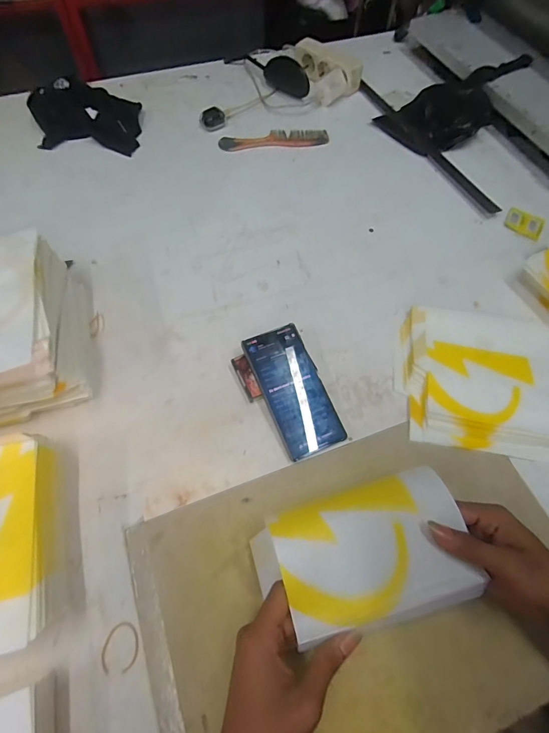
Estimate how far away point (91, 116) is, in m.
0.69
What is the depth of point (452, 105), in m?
0.72
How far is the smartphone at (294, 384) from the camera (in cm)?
47.2
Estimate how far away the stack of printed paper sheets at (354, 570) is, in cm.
33.8
